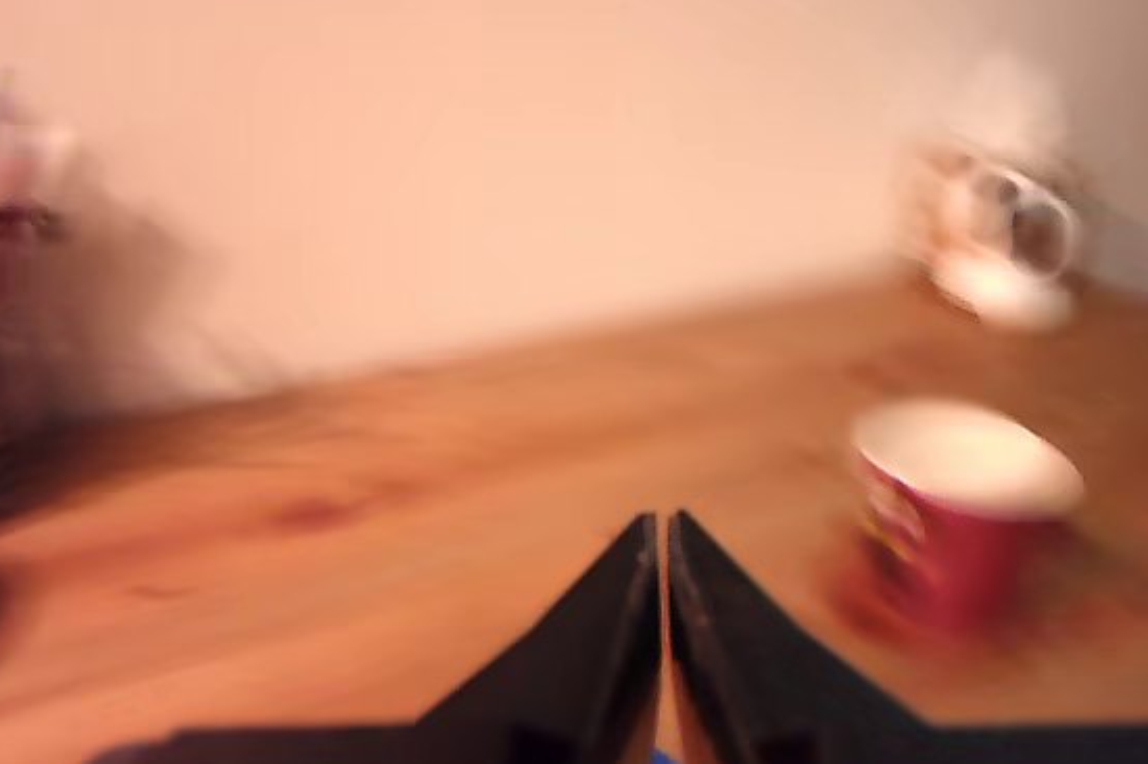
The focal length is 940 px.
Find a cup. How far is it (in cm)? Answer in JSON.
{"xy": [971, 502], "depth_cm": 41.5}
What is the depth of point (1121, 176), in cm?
97.5
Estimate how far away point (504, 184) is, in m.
0.767
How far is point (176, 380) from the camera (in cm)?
72.6
